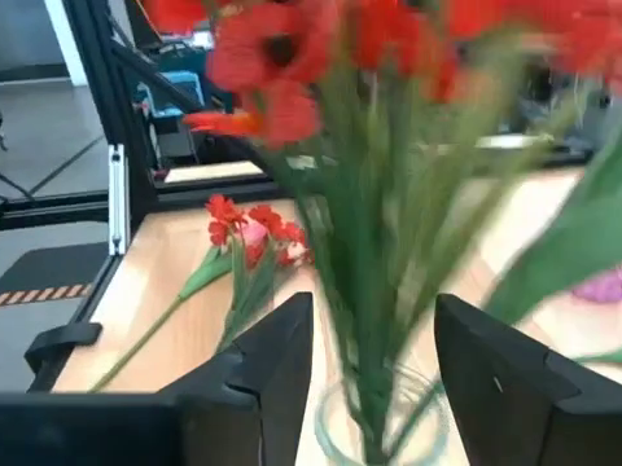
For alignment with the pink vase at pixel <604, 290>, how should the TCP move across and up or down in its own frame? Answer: It's 24.2 cm right and 13.0 cm down in the gripper's frame.
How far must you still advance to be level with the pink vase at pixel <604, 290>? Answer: Roughly 25.3 cm ahead of the tips.
